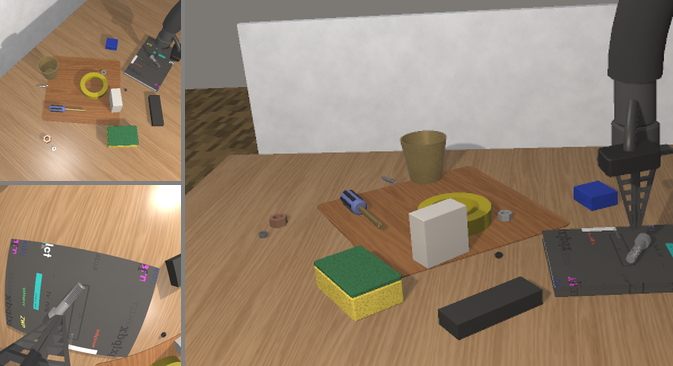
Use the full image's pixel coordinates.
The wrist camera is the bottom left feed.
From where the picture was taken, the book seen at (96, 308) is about 14.9 centimeters away.
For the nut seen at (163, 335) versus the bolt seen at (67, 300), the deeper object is the nut.
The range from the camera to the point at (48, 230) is 15.7 centimeters.
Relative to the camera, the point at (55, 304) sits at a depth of 15.2 centimeters.
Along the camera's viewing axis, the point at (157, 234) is 14.9 centimeters out.
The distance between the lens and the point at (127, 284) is 14.4 centimeters.
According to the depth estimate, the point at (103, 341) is 15.4 centimeters from the camera.
